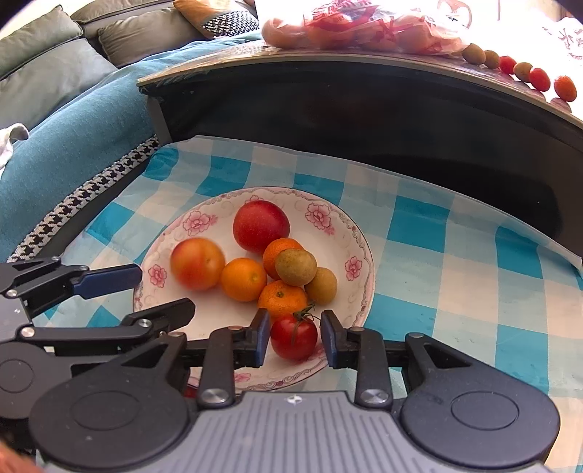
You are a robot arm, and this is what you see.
Q1. Camera distance of the point at (356, 258)? Use inches. Reply in plain English.
A1. The point at (356, 258) sits 7.9 inches from the camera.

Q2. Which has the lower depth value, the flowered plate at (175, 233) or the tomato at (293, 337)? Reply in plain English.
A2. Between the flowered plate at (175, 233) and the tomato at (293, 337), the one closer to the camera is the tomato.

Q3. Tell me how far into the scene the point at (104, 192) sits, measured from the camera. Use inches. Reply in plain English.
A3. The point at (104, 192) appears at a camera distance of 11.9 inches.

Q4. Please tell me the depth of the point at (116, 294) as seen from the camera. Use inches. Reply in plain English.
A4. From the viewpoint of this photo, the point at (116, 294) is 8.9 inches away.

Q5. Estimate the true distance between the flowered plate at (175, 233) and the tomato at (293, 337). Use inches. Reply in plain English.
A5. The distance of the flowered plate at (175, 233) from the tomato at (293, 337) is about 5.9 inches.

Q6. Which one is farther, camera-wise: the point at (482, 349) or the point at (80, 198)? Reply in plain English.
A6. Of the point at (482, 349) and the point at (80, 198), the camera is farther from the point at (80, 198).

Q7. Camera-to-point at (367, 198) range? Use inches. Reply in plain English.
A7. The point at (367, 198) appears at a camera distance of 10.6 inches.

Q8. From where this photo was taken, how far away is the point at (97, 299)? Use inches. Reply in plain English.
A8. From where the picture was taken, the point at (97, 299) is about 8.8 inches away.

